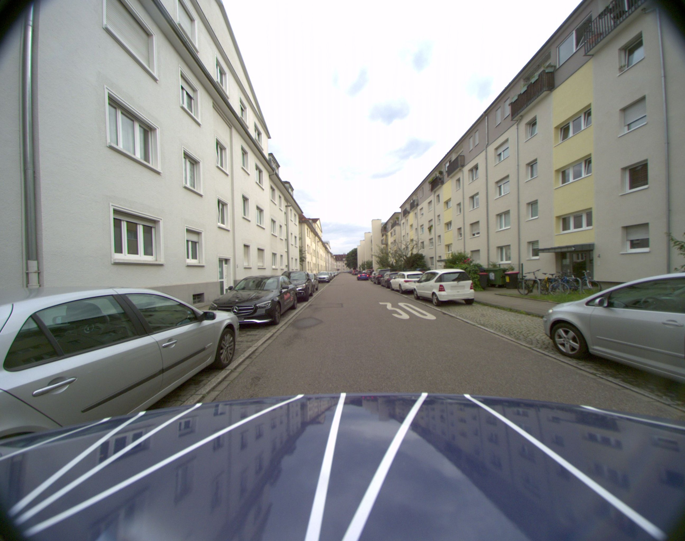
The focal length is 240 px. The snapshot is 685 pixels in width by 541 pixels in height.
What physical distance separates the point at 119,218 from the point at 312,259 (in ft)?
140

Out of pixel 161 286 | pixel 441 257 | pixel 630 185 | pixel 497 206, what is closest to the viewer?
pixel 161 286

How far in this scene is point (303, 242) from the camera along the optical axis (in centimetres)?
4181

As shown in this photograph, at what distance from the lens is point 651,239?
10.1 meters

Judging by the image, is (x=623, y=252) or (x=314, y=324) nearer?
(x=314, y=324)

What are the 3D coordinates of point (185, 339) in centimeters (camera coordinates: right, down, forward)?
(-205, 86, 311)

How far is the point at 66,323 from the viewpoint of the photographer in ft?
6.19

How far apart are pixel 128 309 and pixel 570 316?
21.4 feet

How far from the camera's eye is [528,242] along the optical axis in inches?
664

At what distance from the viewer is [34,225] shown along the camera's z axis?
4.85 m

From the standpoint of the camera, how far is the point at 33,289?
482 cm

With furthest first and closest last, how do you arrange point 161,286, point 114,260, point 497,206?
1. point 497,206
2. point 161,286
3. point 114,260

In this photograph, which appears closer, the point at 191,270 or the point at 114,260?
the point at 114,260

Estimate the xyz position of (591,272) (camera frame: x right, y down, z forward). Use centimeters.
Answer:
(1336, -4, 1297)

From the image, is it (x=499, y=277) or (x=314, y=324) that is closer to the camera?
(x=314, y=324)

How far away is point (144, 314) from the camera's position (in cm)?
258

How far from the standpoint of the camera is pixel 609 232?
11732 mm

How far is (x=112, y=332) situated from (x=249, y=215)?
49.3 ft

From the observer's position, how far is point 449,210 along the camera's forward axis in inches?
1148

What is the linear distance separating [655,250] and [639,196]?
2466mm

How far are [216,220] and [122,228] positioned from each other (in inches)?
206

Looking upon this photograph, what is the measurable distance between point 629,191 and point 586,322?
12.6 metres

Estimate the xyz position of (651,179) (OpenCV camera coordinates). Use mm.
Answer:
(12854, -3908, 10063)
